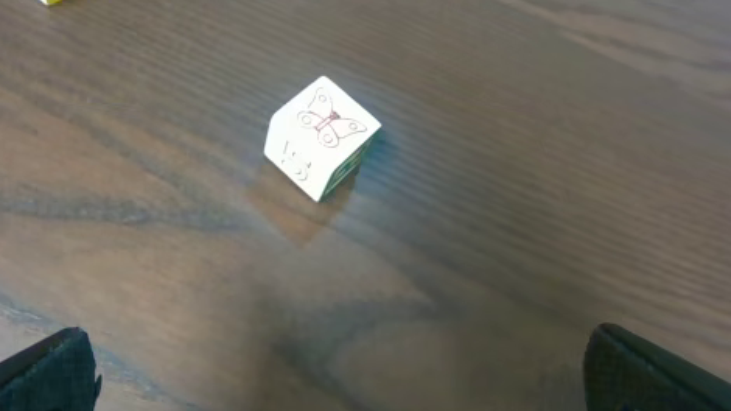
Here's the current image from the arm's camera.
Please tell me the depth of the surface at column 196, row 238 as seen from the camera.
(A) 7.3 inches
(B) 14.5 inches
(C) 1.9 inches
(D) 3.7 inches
A
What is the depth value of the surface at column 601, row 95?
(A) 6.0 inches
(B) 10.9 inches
B
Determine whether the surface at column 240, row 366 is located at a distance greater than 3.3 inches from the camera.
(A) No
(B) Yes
B
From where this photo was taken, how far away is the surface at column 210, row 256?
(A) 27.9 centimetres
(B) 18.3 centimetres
B
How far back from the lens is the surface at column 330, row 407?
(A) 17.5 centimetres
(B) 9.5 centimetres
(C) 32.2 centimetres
A
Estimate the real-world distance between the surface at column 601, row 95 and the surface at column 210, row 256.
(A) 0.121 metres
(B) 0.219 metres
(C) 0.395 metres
B
